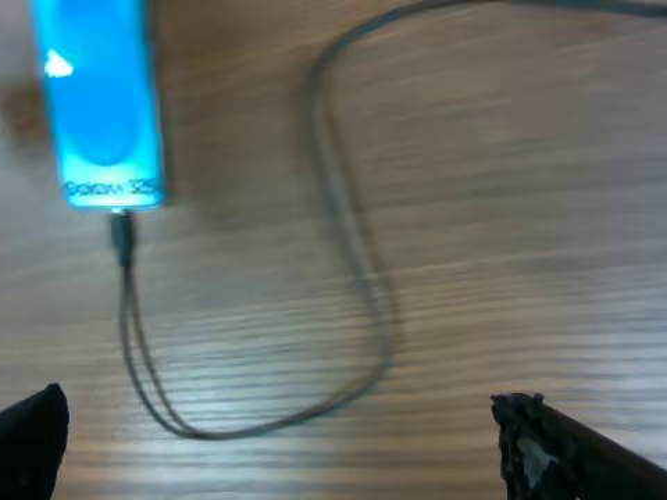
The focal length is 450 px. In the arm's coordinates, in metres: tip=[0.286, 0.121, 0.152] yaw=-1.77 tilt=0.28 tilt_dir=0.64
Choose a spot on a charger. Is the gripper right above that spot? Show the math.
Charger: at (361, 284)
Spot straight below the gripper: (348, 242)
Error right in the image: about 0.008 m
Error up in the image: about -0.024 m
Image right, in the arm's axes = (cos(yaw), sin(yaw)) = (cos(-1.77), sin(-1.77)) = (-0.198, -0.980)
Image up, in the arm's axes = (-sin(yaw), cos(yaw)) = (0.980, -0.198)
Move = error right * image right + error up * image up = 0.008 * (-0.198, -0.980) + (-0.024) * (0.980, -0.198) = (-0.025, -0.003) m
Target = tip + move = (0.286, 0.121) + (-0.025, -0.003) = (0.261, 0.118) m
Distance to move = sqrt((-0.025)^2 + (-0.003)^2) = 0.025 m
Lined up (within 0.02 m)? 0.025 >= 0.02, so no
